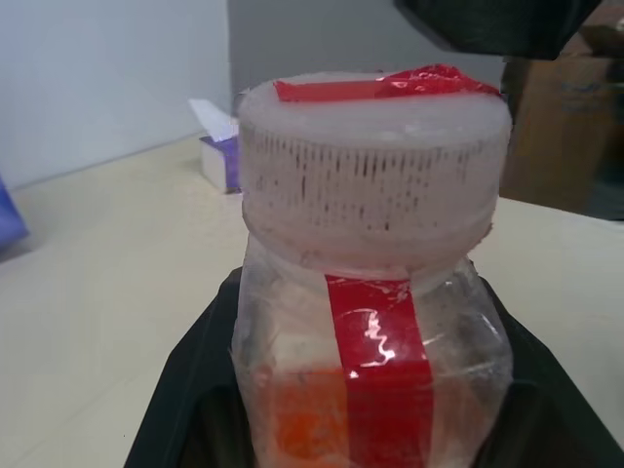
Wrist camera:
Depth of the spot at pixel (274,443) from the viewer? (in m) Approximately 0.062 m.
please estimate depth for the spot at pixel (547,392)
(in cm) Approximately 6.1 cm.
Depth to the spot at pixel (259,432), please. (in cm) Approximately 6.2 cm.
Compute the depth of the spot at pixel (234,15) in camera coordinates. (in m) Approximately 0.785 m.
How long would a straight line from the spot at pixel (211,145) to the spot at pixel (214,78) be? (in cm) Approximately 32.5 cm.
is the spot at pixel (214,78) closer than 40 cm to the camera No.
